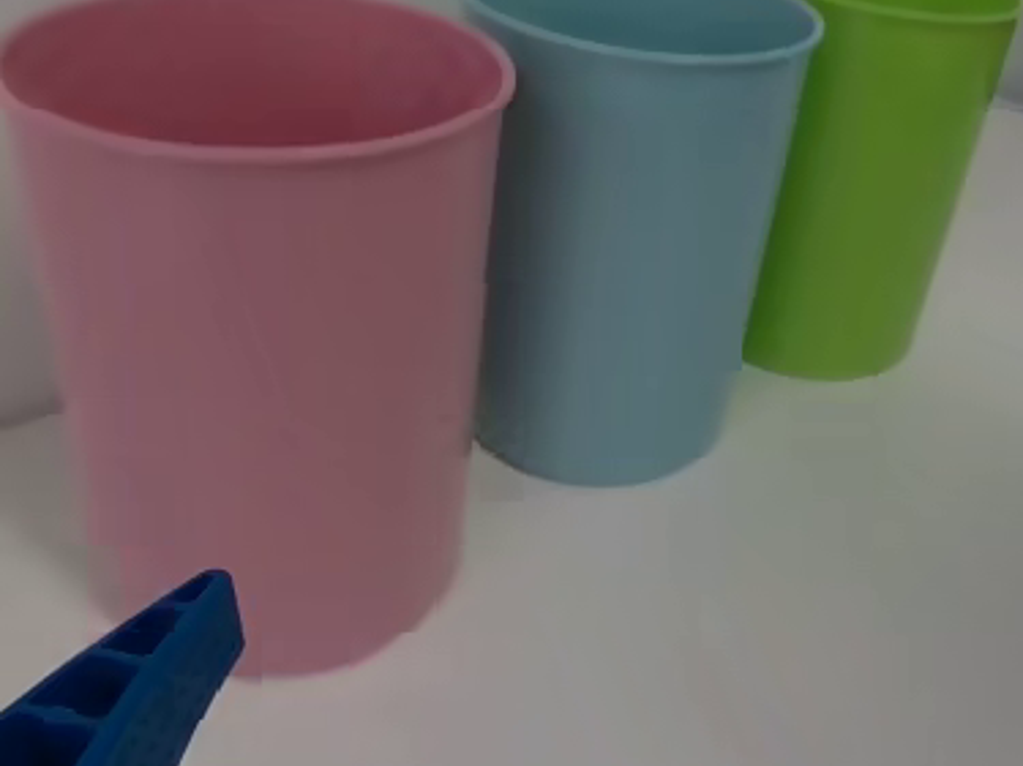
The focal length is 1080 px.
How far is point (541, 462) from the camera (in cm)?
52.2
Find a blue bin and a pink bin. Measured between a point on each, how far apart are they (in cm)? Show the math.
Blue bin: pixel (642, 148), depth ≈ 43.2 cm
Pink bin: pixel (260, 279), depth ≈ 31.3 cm
Difference in the image plane ≈ 12.3 cm
Depth difference = 43.2 - 31.3 = 11.9 cm
Straight-line distance = sqrt(difference in the image plane^2 + depth difference^2) = sqrt(12.3^2 + 11.9^2) = 17.1 cm
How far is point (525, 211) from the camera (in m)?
0.456
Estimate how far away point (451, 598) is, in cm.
45.6
